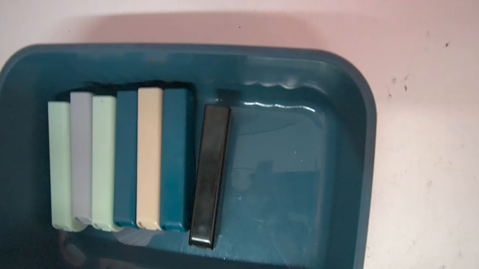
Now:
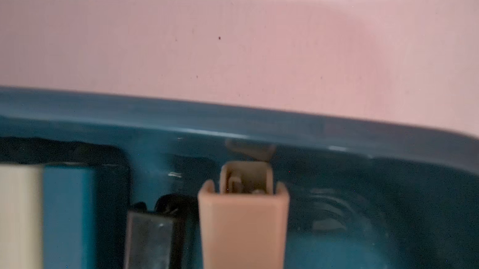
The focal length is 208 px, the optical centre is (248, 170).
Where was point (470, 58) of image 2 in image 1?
[364, 29]
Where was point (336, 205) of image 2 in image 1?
[304, 107]
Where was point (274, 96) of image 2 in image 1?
hidden
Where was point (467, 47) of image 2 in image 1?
[362, 24]
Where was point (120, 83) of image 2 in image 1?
hidden
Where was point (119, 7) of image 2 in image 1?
[189, 16]
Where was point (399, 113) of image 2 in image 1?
hidden
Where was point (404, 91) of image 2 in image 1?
[334, 47]
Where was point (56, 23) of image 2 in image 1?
[154, 26]
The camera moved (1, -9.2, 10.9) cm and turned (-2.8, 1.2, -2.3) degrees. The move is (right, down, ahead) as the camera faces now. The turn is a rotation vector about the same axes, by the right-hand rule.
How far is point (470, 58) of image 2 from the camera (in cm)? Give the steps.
Same point in image 1: (364, 29)
Lens distortion: small, but non-square pixels can throw off triangulation
Estimated depth ~ 10.7 cm
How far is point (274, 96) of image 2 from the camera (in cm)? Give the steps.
Same point in image 1: hidden, so can't triangulate
Estimated depth ~ 11.9 cm
